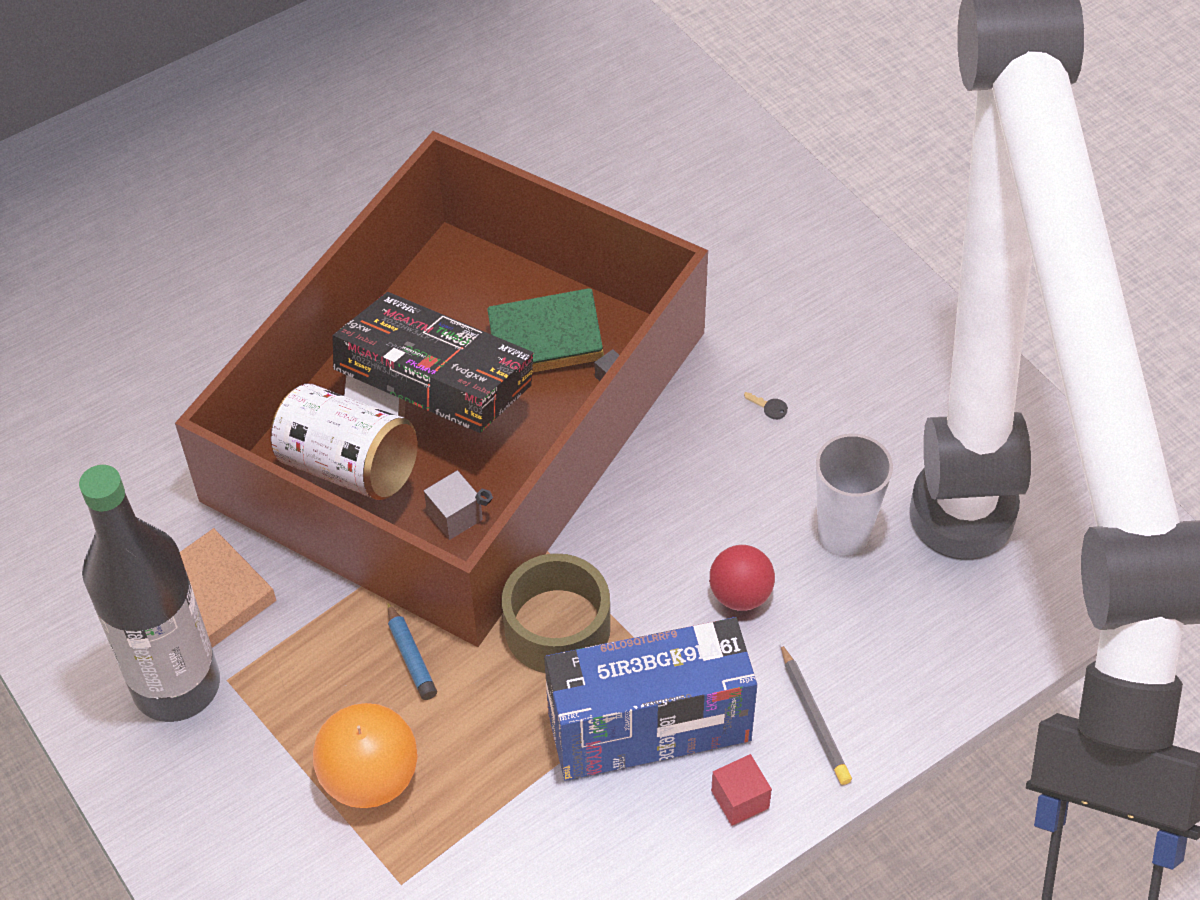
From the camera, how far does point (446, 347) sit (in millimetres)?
1794

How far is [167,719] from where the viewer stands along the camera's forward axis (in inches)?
66.64

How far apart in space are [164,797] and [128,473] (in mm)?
332

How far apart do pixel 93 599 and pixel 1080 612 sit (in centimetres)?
82.9

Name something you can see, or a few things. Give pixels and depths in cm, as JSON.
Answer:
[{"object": "block", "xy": [453, 505], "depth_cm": 177.2}, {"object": "key", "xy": [769, 406], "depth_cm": 187.5}]

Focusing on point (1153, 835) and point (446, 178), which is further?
point (1153, 835)

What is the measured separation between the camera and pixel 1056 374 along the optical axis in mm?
2833

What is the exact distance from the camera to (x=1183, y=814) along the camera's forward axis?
1382 millimetres

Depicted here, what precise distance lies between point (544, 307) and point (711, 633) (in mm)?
414

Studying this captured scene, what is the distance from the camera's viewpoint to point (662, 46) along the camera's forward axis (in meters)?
2.160

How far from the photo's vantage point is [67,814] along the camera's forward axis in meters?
2.461

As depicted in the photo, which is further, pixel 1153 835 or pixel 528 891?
pixel 1153 835

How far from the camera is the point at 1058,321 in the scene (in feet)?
4.684

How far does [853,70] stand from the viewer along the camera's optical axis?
3.188m

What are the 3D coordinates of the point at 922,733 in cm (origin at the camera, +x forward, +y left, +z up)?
(168.1, -26.8, -23.6)

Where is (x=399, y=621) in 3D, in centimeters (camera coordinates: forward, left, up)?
(173.3, 17.2, -14.7)

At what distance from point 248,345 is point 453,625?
0.308 meters

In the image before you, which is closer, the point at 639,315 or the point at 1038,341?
the point at 639,315
